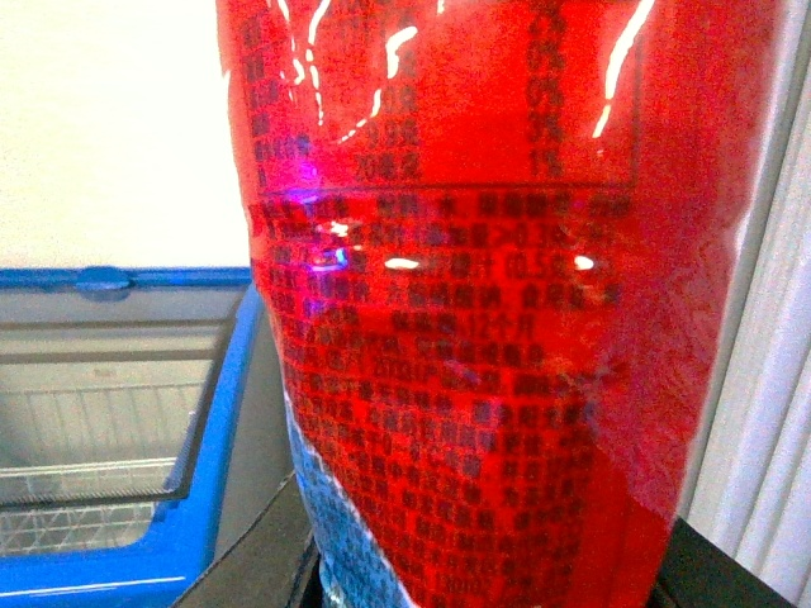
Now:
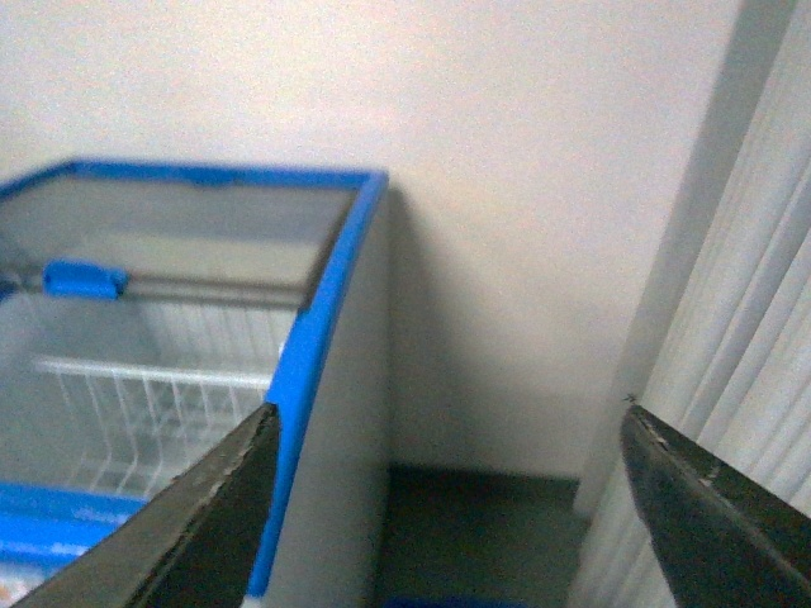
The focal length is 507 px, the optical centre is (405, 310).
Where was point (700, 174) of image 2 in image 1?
hidden
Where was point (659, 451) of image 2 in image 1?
on the gripper
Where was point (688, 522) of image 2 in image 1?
on the gripper
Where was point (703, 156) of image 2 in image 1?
hidden
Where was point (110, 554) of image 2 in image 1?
on the gripper
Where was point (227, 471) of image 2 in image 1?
on the gripper
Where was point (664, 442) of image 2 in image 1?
on the gripper
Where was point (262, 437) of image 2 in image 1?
on the gripper
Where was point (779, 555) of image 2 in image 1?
on the gripper
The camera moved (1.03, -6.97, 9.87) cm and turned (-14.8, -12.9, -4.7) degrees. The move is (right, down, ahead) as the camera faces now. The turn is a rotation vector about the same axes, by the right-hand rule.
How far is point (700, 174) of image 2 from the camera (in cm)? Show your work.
In image 1: hidden, so can't triangulate
Depth ≈ 67.3 cm
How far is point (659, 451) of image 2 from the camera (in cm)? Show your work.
In image 1: it moves with the camera, so can't triangulate
Depth ≈ 8.7 cm
